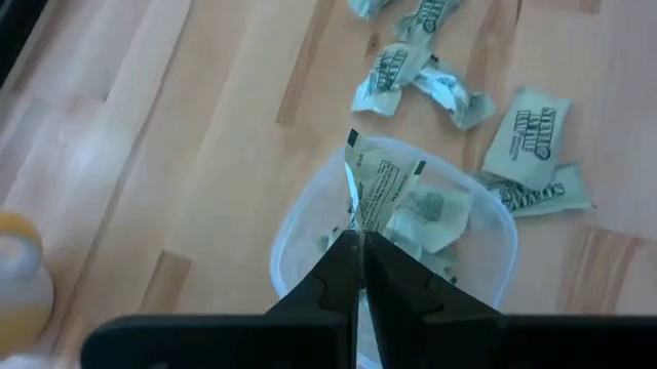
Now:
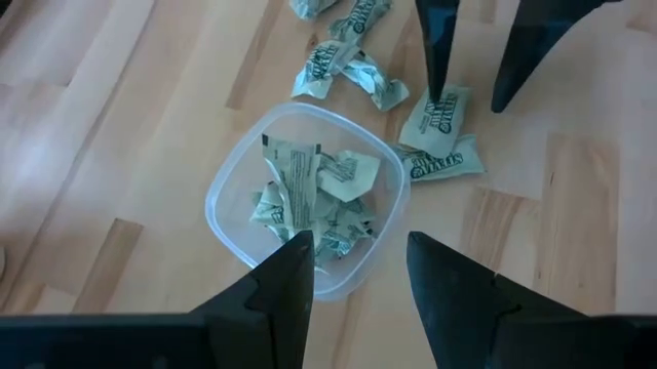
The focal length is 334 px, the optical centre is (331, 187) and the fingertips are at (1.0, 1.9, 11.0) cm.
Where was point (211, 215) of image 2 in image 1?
[276, 265]
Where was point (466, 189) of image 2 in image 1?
[568, 227]
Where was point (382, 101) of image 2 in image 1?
[463, 120]
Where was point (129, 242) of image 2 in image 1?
[178, 280]
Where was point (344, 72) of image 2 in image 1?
[414, 82]
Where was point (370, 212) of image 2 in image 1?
[450, 256]
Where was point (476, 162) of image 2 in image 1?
[581, 195]
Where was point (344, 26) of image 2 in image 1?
[412, 24]
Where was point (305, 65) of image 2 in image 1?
[368, 74]
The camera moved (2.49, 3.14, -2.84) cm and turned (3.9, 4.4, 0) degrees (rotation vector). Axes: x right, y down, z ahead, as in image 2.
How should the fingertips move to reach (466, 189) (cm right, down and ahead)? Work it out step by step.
Same point in image 1: (568, 227)
Lens distortion: small
With the camera's turn undone = (568, 227) rotated by (-3.9, -4.4, 0) degrees = (533, 248)
Disparity in x = 533 - 466 = 67 px
Pixels from centre = 533 - 331 = 202 px
Depth = (focal length * move right - pixels from centre * move ahead) / disparity = (334 * 2.49 - 202 * (-2.84)) / 67 = (831.66 - (-573.68)) / 67 = 1405.34 / 67 = 21.0 cm
Right of the camera = (x - centre x) * depth / focal length = (466 - 331) * 21.0 / 334 = 8.5 cm
Down from the camera = (y - centre y) * depth / focal length = (189 - 187) * 21.0 / 334 = 0.1 cm
Offset = (right, down, depth) - fingertips = (8.5, 0.1, 21.0) - (1.0, 1.9, 11.0) = (7.5, -1.8, 10.0) cm
Would the fingertips close on that exact spot? no
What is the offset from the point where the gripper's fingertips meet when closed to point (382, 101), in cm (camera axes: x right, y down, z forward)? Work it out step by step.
Same point in image 1: (463, 120)
Lens distortion: small
With the camera's turn undone = (463, 120) rotated by (-3.9, -4.4, 0) degrees = (433, 145)
Disparity in x = 433 - 382 = 51 px
Pixels from centre = 433 - 331 = 102 px
Depth = (focal length * move right - pixels from centre * move ahead) / disparity = (334 * 2.49 - 102 * (-2.84)) / 51 = (831.66 - (-289.68)) / 51 = 1121.34 / 51 = 22.0 cm
Right of the camera = (x - centre x) * depth / focal length = (382 - 331) * 22.0 / 334 = 3.4 cm
Down from the camera = (y - centre y) * depth / focal length = (101 - 187) * 22.0 / 334 = -5.7 cm
Offset = (right, down, depth) - fingertips = (3.4, -5.7, 22.0) - (1.0, 1.9, 11.0) = (2.4, -7.6, 11.0) cm
Would the fingertips close on that exact spot? no
